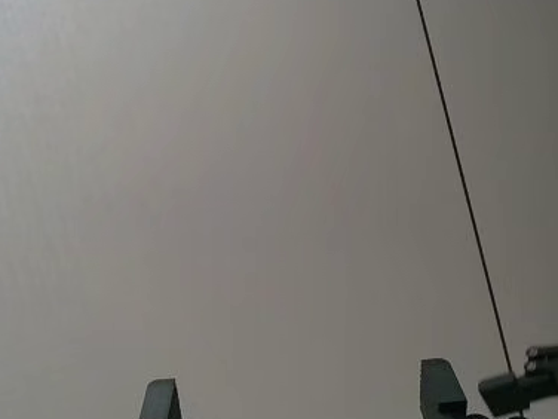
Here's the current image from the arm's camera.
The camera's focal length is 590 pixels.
Out of the surface at column 57, row 110 and the surface at column 330, row 348, the one further from the camera is the surface at column 330, row 348.
From the look of it, the surface at column 137, row 336 is 409 mm from the camera.
The camera's distance to the surface at column 31, row 115 comes out to 386 mm.
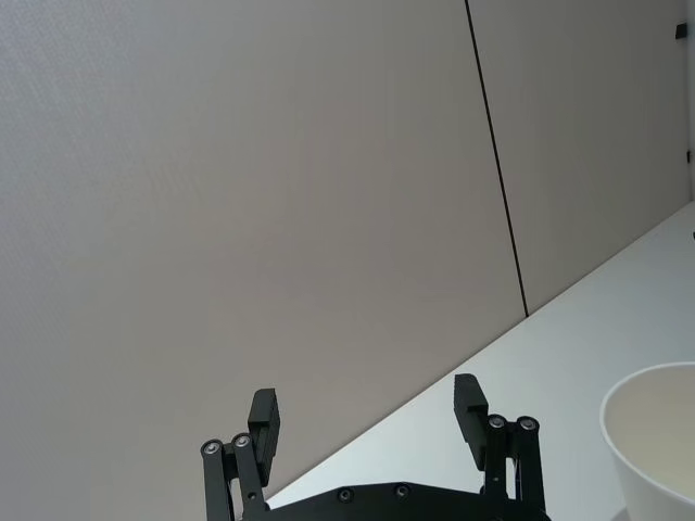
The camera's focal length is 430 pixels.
Out of the surface at column 34, row 279 and the surface at column 419, row 385, the one further from the camera is the surface at column 419, row 385.
From the look of it, the surface at column 121, row 24 is 277 mm from the camera.
The camera's distance to the surface at column 463, row 455 comes out to 358 mm.
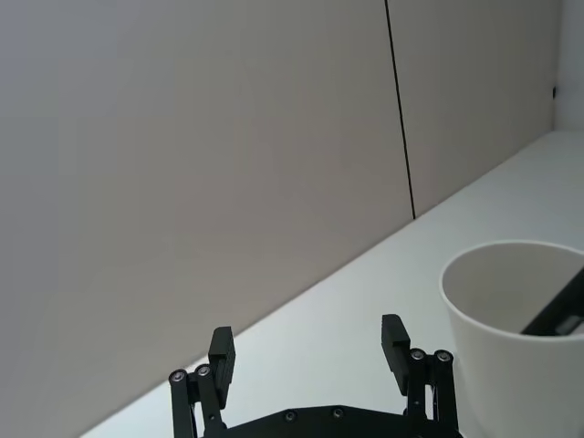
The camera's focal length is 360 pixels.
From the look of it, the surface at column 328, row 373 is 325 mm from the camera.
The camera's distance to the surface at column 23, row 197 comes out to 268 mm.
